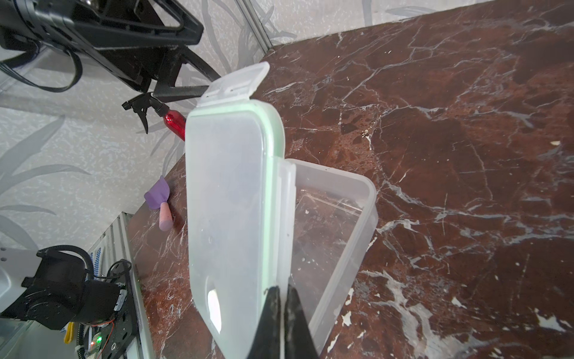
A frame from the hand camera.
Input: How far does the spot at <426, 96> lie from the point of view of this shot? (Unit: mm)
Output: 289 mm
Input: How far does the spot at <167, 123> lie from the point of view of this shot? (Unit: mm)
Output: 516 mm
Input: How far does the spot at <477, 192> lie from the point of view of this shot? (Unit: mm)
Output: 203 mm
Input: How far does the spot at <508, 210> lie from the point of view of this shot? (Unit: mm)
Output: 185 mm
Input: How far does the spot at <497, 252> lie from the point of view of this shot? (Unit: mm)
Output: 174 mm
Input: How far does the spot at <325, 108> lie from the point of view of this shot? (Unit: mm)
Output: 391 mm
